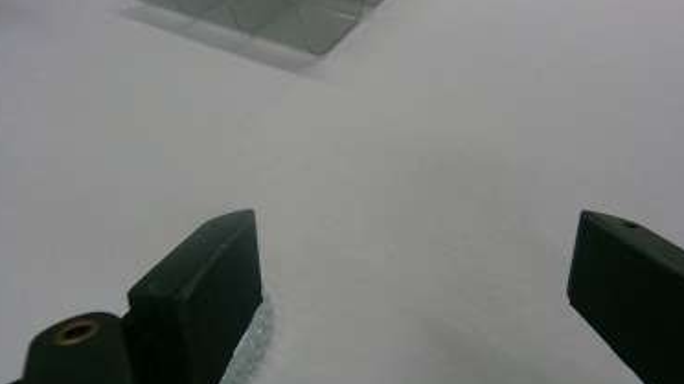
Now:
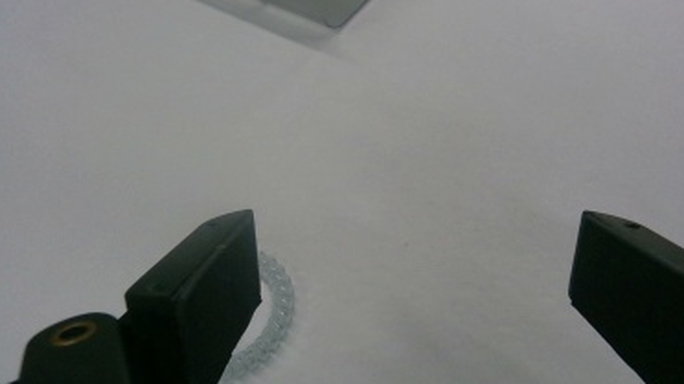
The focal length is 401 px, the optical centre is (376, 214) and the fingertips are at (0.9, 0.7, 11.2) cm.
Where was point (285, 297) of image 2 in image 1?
[263, 314]
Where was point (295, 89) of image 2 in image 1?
[279, 111]
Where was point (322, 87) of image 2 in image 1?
[307, 108]
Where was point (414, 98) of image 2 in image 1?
[399, 114]
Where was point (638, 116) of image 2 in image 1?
[628, 120]
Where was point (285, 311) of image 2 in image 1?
[263, 329]
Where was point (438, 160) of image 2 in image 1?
[424, 172]
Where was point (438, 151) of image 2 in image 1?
[424, 163]
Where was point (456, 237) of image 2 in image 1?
[444, 246]
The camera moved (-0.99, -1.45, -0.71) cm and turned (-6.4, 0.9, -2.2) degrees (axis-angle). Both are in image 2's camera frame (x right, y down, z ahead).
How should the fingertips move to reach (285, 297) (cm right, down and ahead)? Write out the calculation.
In image 1: (263, 314)
Lens distortion: small
Corrected for the turn = (263, 314) rotated by (6.4, -0.9, 2.2) degrees = (256, 263)
Parallax in y = 263 - 297 = -34 px
Pixels from centre = 263 - 214 = 49 px
Depth = (focal length · move down - pixels from centre · move ahead) / parallax = (401 · (-1.45) - 49 · (-0.71)) / (-34) = (-581.45 - (-34.79)) / (-34) = -546.66 / (-34) = 16.1 cm
Right of the camera = (x - centre x) · depth / focal length = (285 - 376) · 16.1 / 401 = -3.7 cm
Down from the camera = (y - centre y) · depth / focal length = (297 - 214) · 16.1 / 401 = 3.3 cm
Offset = (right, down, depth) - fingertips = (-3.7, 3.3, 16.1) - (0.9, 0.7, 11.2) = (-4.6, 2.6, 4.9) cm
Would the fingertips close on that exact spot? no
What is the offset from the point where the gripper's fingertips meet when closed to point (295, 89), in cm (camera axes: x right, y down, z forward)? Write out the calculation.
In image 1: (279, 111)
Lens distortion: small
Corrected for the turn = (279, 111) rotated by (6.4, -0.9, 2.2) degrees = (274, 57)
Parallax in y = 57 - 89 = -32 px
Pixels from centre = 57 - 214 = -157 px
Depth = (focal length · move down - pixels from centre · move ahead) / parallax = (401 · (-1.45) - (-157) · (-0.71)) / (-32) = (-581.45 - 111.47) / (-32) = -692.92 / (-32) = 21.7 cm
Right of the camera = (x - centre x) · depth / focal length = (295 - 376) · 21.7 / 401 = -4.4 cm
Down from the camera = (y - centre y) · depth / focal length = (89 - 214) · 21.7 / 401 = -6.8 cm
Offset = (right, down, depth) - fingertips = (-4.4, -6.8, 21.7) - (0.9, 0.7, 11.2) = (-5.3, -7.5, 10.5) cm
Would the fingertips close on that exact spot? no
